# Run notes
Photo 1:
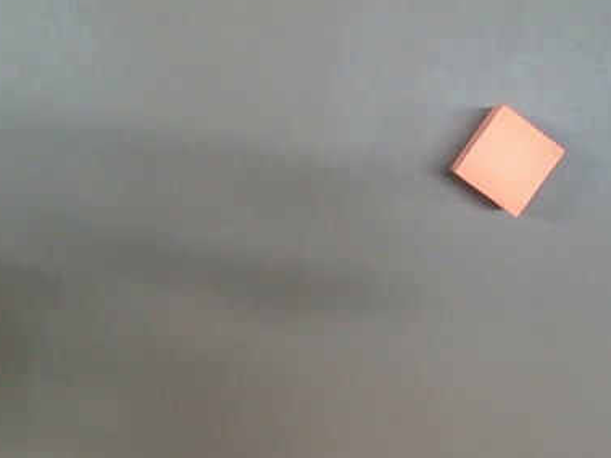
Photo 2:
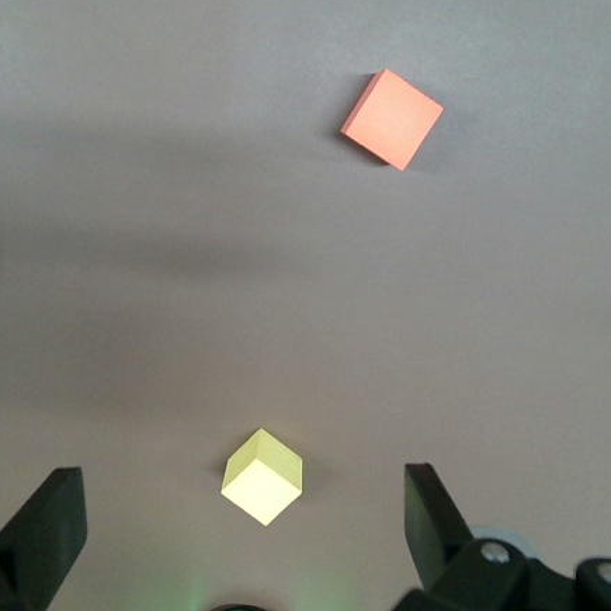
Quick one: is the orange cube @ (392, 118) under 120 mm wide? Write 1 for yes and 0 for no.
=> 1
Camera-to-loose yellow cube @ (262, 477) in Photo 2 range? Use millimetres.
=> It's about 564 mm away.
